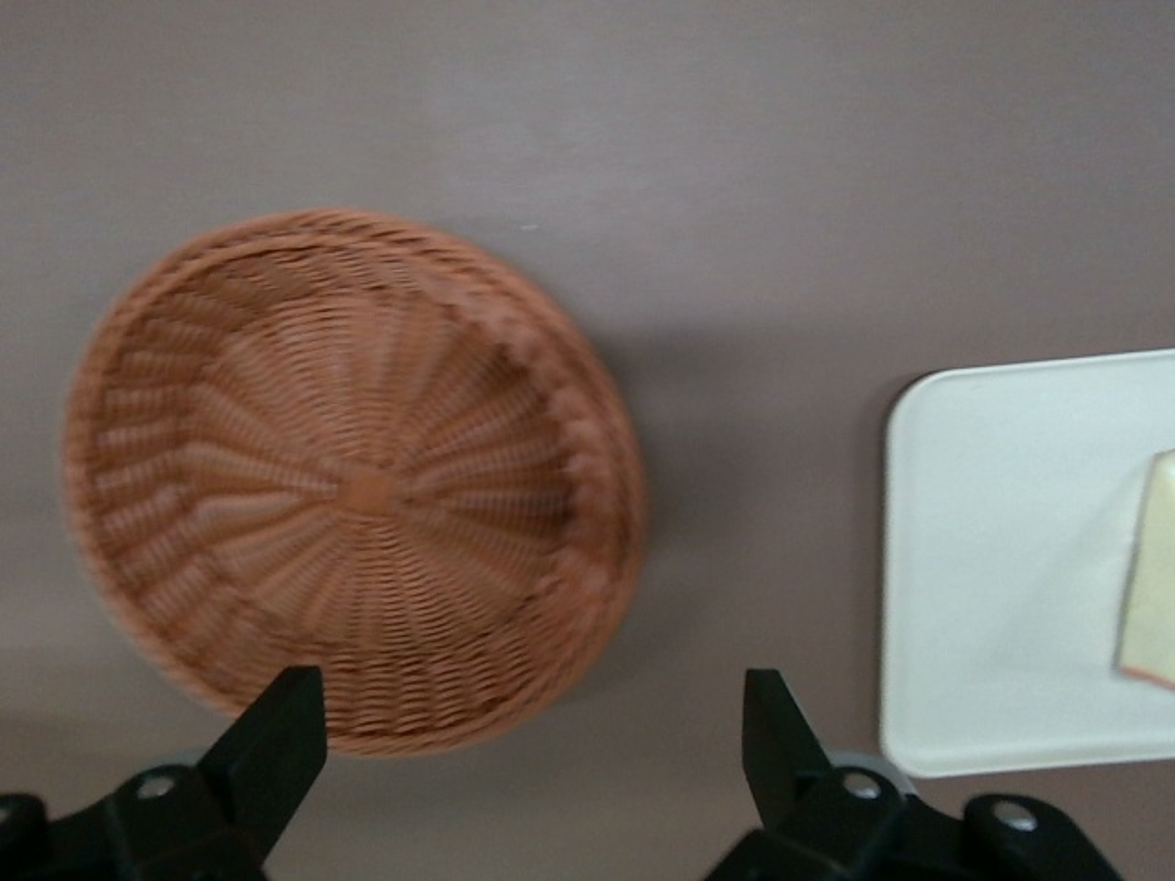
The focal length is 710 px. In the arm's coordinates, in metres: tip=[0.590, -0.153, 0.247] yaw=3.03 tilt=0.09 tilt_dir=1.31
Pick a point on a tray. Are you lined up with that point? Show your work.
Tray: pixel (1012, 571)
Going straight down, the gripper lands at: (572, 444)
Gap right in the image ≈ 0.262 m
Gap up in the image ≈ -0.089 m
Image right, in the arm's axes = (cos(yaw), sin(yaw)) = (cos(3.03), sin(3.03)) = (-0.994, 0.111)
Image up, in the arm's axes = (-sin(yaw), cos(yaw)) = (-0.111, -0.994)
Move = gap right × image right + gap up × image up = 0.262 × (-0.994, 0.111) + (-0.089) × (-0.111, -0.994) = (-0.251, 0.118) m
New position = tip + move = (0.590, -0.153) + (-0.251, 0.118) = (0.339, -0.035) m
Length of the move = √((-0.251)² + 0.118²) = 0.277 m
Lined up (within 0.02 m)? 0.277 ≥ 0.02, so no
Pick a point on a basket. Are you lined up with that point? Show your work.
Basket: pixel (351, 485)
Going straight down, the gripper lands at: (572, 444)
Gap right in the image ≈ -0.125 m
Gap up in the image ≈ -0.027 m
Image right, in the arm's axes = (cos(yaw), sin(yaw)) = (cos(3.03), sin(3.03)) = (-0.994, 0.111)
Image up, in the arm's axes = (-sin(yaw), cos(yaw)) = (-0.111, -0.994)
Move = gap right × image right + gap up × image up = -0.125 × (-0.994, 0.111) + (-0.027) × (-0.111, -0.994) = (0.127, 0.013) m
New position = tip + move = (0.590, -0.153) + (0.127, 0.013) = (0.717, -0.140) m
Length of the move = √(0.127² + 0.013²) = 0.128 m
Lined up (within 0.02 m)? 0.128 ≥ 0.02, so no
